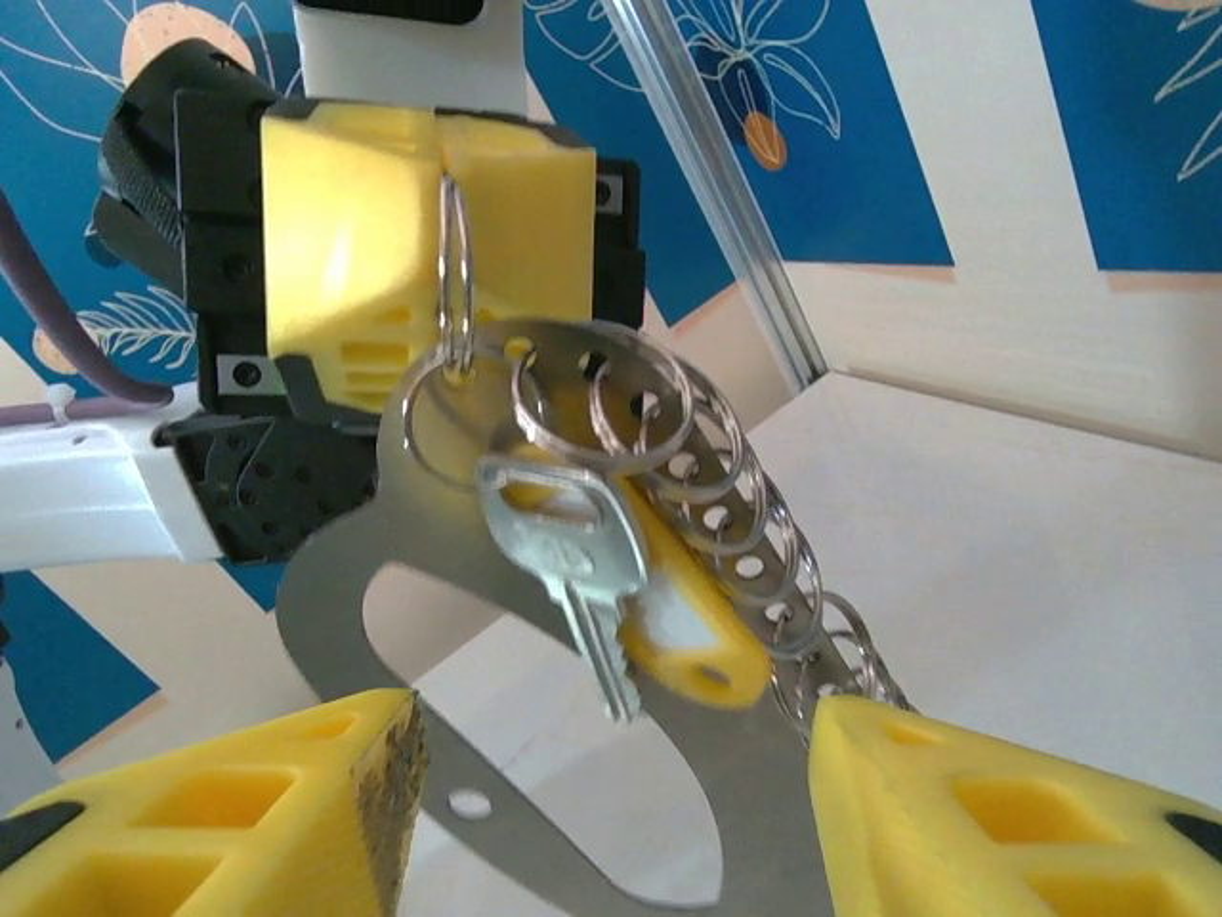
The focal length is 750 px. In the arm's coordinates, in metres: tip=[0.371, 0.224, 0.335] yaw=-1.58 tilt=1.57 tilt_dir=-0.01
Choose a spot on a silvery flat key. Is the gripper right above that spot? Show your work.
Silvery flat key: at (569, 545)
Where the gripper would land: below the picture
Gap right in the picture: about 0.004 m
Gap up in the picture: about 0.012 m
Picture right, in the arm's axes = (cos(yaw), sin(yaw)) = (cos(-1.58), sin(-1.58)) = (-0.009, -1.000)
Picture up, in the arm's axes = (-sin(yaw), cos(yaw)) = (1.000, -0.009)
Move = gap right * picture right + gap up * picture up = 0.004 * (-0.009, -1.000) + 0.012 * (1.000, -0.009) = (0.012, -0.004) m
Goal = tip + move = (0.371, 0.224) + (0.012, -0.004) = (0.383, 0.220) m
Distance to move = sqrt(0.012^2 + (-0.004)^2) = 0.013 m
Lined up (within 0.02 m)? 0.013 < 0.02, so yes
